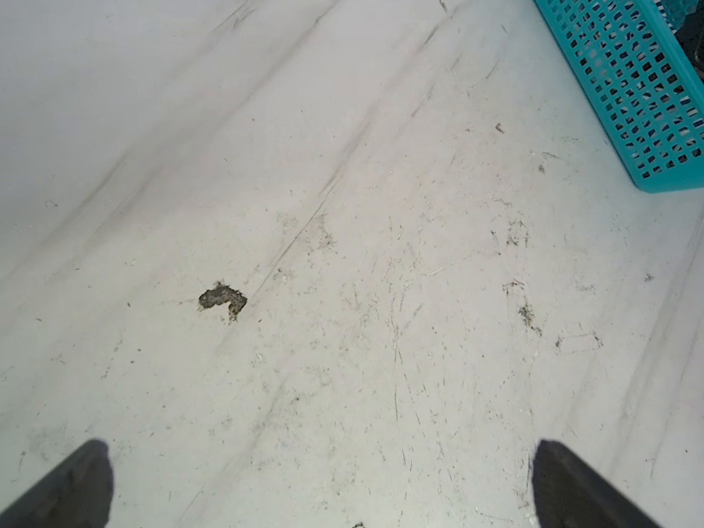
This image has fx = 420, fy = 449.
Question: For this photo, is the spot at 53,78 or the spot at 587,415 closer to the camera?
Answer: spot at 53,78

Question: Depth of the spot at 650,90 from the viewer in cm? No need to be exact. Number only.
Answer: 40

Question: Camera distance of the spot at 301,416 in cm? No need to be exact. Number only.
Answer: 29

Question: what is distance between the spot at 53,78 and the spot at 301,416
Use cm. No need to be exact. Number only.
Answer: 28

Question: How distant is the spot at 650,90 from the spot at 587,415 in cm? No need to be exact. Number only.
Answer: 28

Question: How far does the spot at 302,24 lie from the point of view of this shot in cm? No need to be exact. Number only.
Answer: 36

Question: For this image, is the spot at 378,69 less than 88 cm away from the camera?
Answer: Yep

